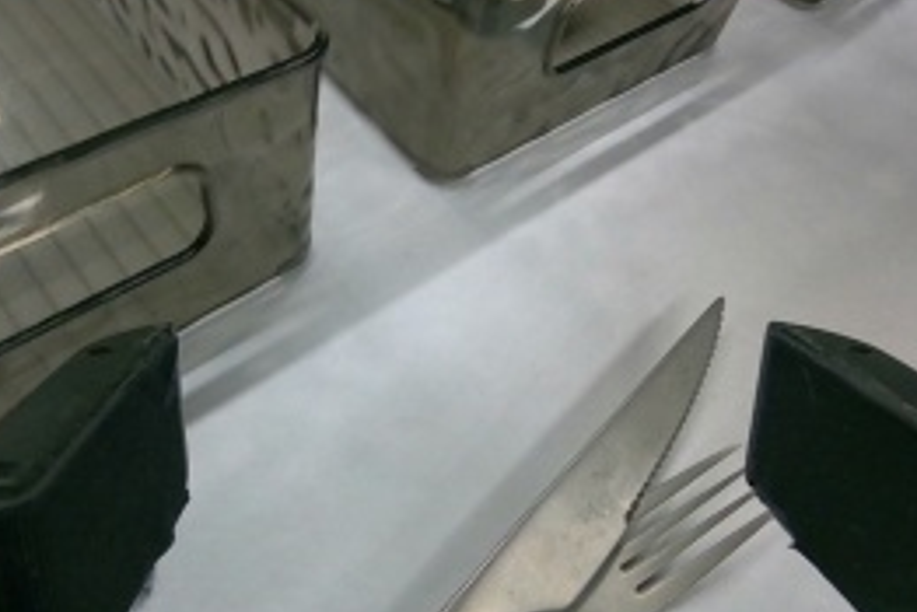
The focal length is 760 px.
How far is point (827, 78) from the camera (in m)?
0.301
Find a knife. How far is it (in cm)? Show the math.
Location: (540, 564)
Endpoints: (530, 515), (592, 571)
Apparent span = √((592 - 530)² + (571 - 515)²) = 84 px
True span ≈ 1.9 cm
Distance = focal length × true span / apparent span = 760 × 1.9 / 84 = 17.2 cm
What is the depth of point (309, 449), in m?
0.192
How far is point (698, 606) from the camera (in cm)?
18.1
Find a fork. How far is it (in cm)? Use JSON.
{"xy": [649, 571], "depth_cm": 18.4}
